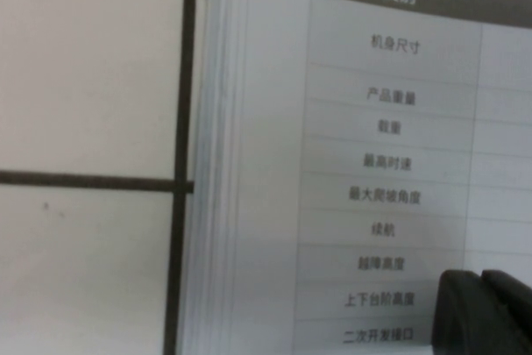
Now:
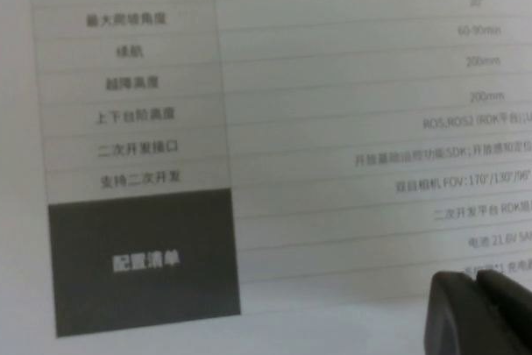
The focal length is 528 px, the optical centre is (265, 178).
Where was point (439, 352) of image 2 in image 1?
on the gripper
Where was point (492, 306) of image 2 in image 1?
on the gripper
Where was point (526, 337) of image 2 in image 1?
on the gripper
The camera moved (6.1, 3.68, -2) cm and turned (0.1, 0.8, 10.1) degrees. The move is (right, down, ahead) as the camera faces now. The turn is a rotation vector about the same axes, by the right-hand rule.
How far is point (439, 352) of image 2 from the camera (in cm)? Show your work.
In image 1: it moves with the camera, so can't triangulate
Estimated depth ≈ 10.3 cm
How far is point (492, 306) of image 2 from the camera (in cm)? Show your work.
In image 1: it moves with the camera, so can't triangulate
Estimated depth ≈ 9.4 cm
